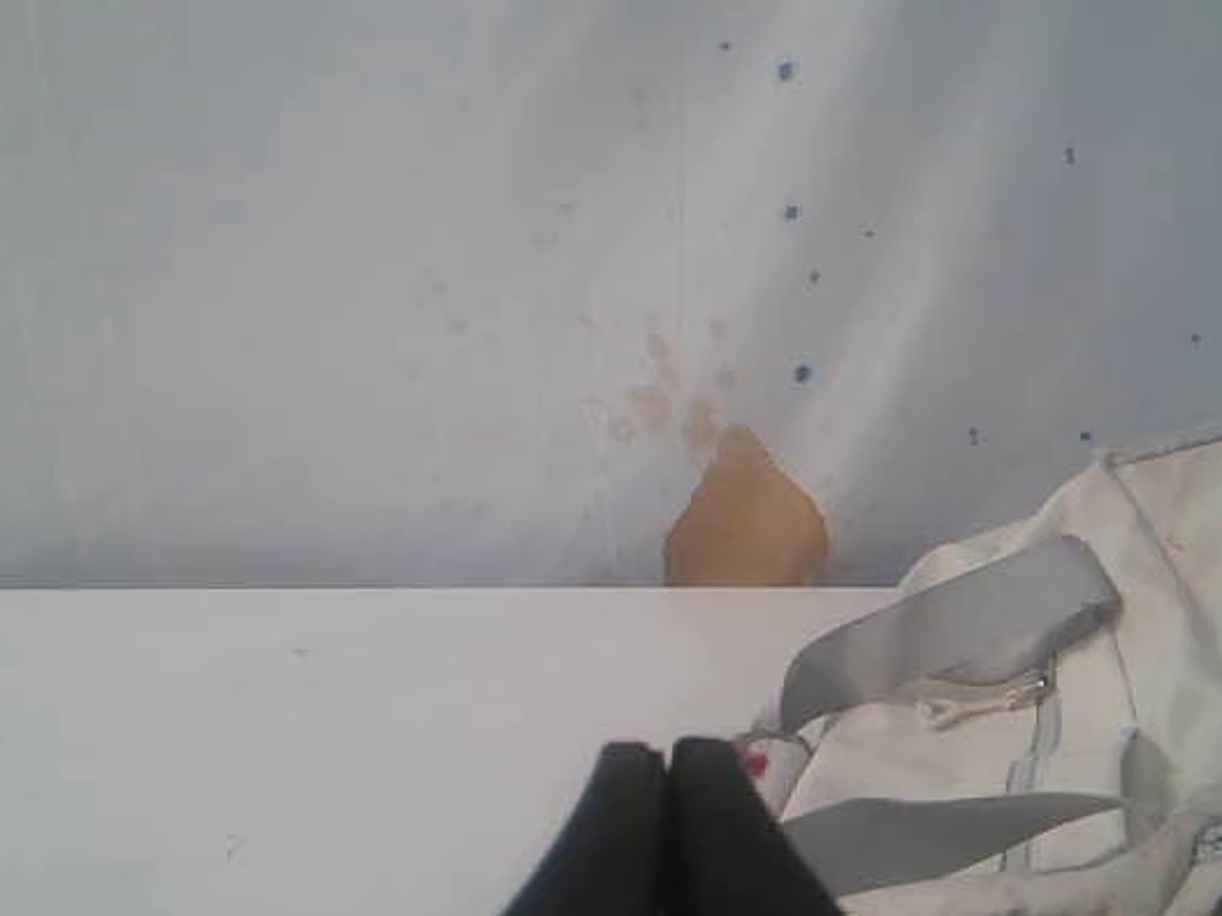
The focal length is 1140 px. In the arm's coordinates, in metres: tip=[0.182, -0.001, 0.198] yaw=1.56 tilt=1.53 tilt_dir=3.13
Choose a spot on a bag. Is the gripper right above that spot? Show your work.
Bag: pixel (1028, 766)
Going straight down, the gripper lands: below the picture
Offset right in the picture: about 0.138 m
Offset up in the picture: about 0.273 m
Picture right, in the arm's axes = (cos(yaw), sin(yaw)) = (cos(1.56), sin(1.56)) = (0.011, 1.000)
Picture up, in the arm's axes = (-sin(yaw), cos(yaw)) = (-1.000, 0.011)
Move = offset right * picture right + offset up * picture up = 0.138 * (0.011, 1.000) + 0.273 * (-1.000, 0.011) = (-0.271, 0.141) m
Target = tip + move = (0.182, -0.001) + (-0.271, 0.141) = (-0.089, 0.140) m
Length of the move = sqrt((-0.271)^2 + 0.141^2) = 0.305 m
Lined up (within 0.02 m)? 0.305 >= 0.02, so no
